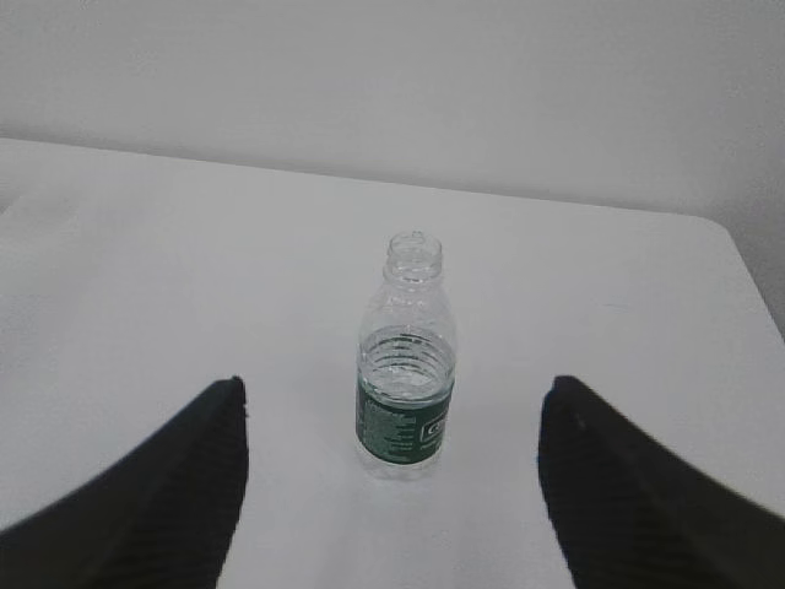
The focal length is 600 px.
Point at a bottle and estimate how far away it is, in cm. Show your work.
Pixel: (407, 376)
Edge pixels: (360, 347), (455, 350)
Size in the image = sqrt((455 - 360)^2 + (350 - 347)^2) = 95 px
True size ≈ 5.8 cm
Distance from the camera = focal length * true size / size in the image = 600 * 5.8 / 95 = 36.6 cm
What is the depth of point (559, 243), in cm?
64.4
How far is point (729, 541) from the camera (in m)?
0.069
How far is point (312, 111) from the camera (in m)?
0.683
